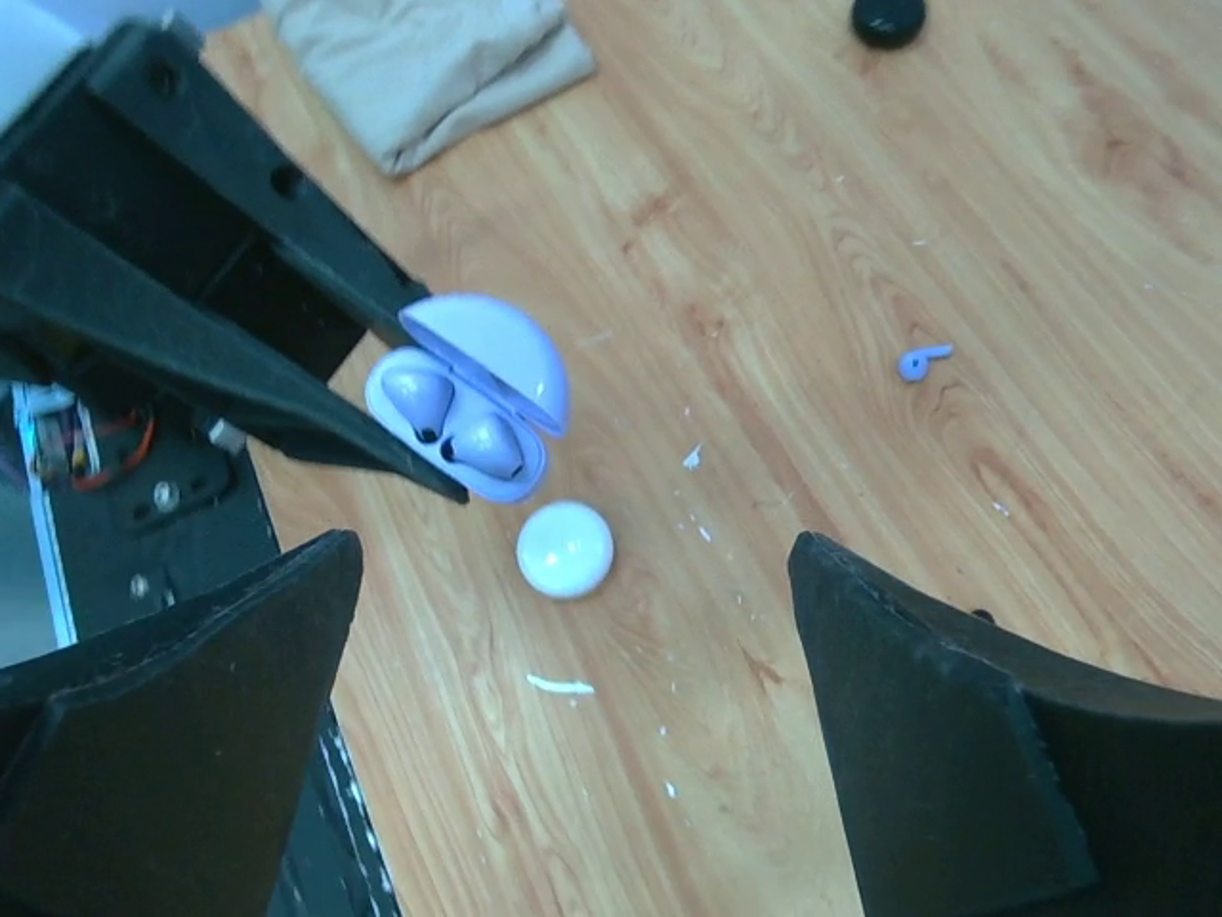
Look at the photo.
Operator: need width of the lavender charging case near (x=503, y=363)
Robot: 4.6 centimeters
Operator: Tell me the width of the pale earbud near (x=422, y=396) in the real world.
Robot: 1.3 centimeters
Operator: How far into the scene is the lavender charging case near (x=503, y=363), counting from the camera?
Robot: 16.5 centimeters
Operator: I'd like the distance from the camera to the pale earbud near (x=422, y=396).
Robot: 17.1 centimeters
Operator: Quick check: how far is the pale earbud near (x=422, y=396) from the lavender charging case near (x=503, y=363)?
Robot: 2.1 centimeters
